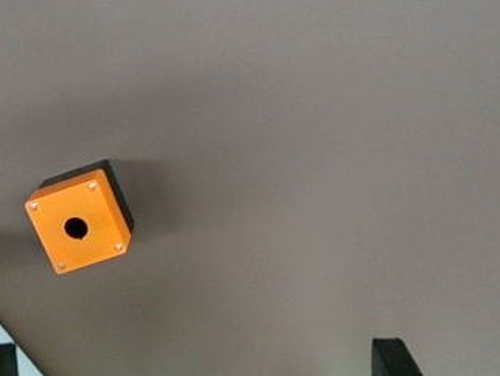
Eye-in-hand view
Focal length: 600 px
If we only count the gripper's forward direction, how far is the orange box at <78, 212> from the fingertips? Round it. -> about 38 cm
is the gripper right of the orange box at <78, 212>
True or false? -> true
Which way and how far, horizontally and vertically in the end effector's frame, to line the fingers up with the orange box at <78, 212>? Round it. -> left 13 cm and down 6 cm
